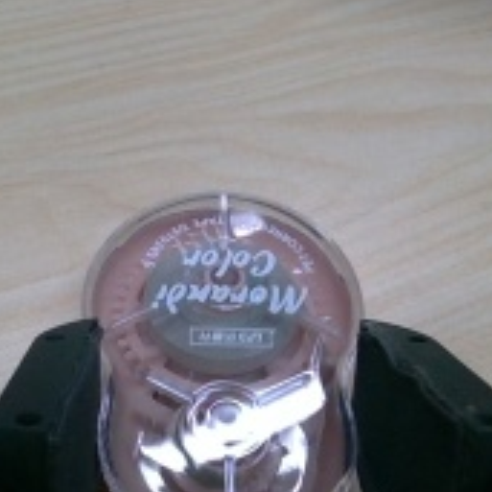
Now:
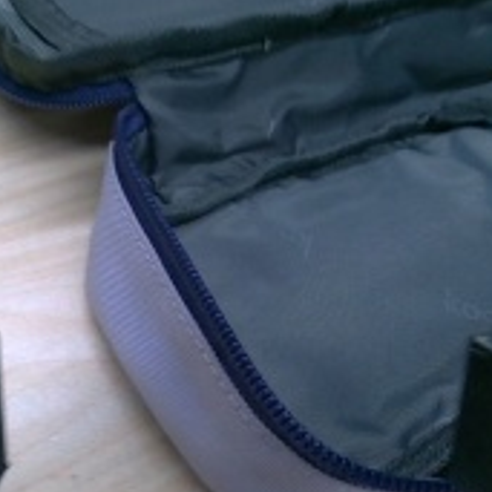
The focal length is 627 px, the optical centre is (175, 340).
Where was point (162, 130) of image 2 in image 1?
out of view
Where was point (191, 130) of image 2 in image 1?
out of view
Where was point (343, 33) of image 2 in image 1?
out of view
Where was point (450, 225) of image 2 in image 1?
out of view
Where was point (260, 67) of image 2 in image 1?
out of view
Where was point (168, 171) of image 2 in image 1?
out of view
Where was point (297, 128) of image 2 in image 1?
out of view
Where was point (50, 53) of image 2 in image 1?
out of view
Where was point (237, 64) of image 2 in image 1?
out of view
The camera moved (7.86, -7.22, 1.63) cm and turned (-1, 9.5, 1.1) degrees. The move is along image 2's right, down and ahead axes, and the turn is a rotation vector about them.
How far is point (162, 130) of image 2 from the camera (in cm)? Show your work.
Same point in image 1: out of view, so can't triangulate
Depth by eye ≈ 17.7 cm
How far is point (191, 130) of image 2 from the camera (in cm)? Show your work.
Same point in image 1: out of view, so can't triangulate
Depth by eye ≈ 18.2 cm
